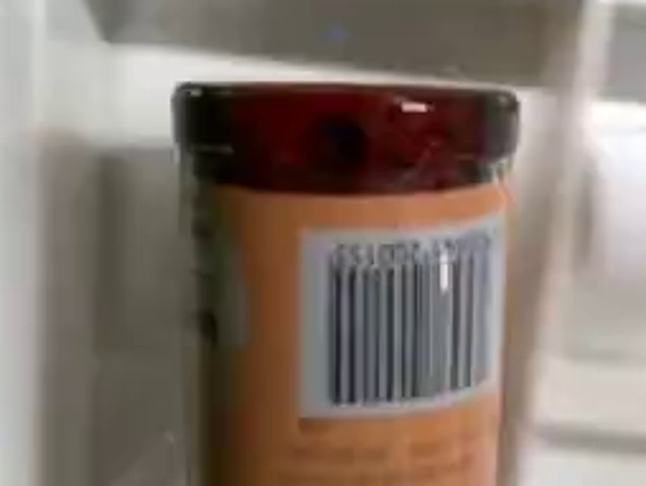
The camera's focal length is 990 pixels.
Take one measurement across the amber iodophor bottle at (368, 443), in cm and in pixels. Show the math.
Real size ≈ 3.8 cm
Edge pixels: (191, 439), (496, 446)
Size in pixels = √((496 - 191)² + (446 - 439)²) = 305 px
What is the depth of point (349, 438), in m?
0.116
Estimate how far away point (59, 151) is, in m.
0.147
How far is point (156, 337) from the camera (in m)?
0.189
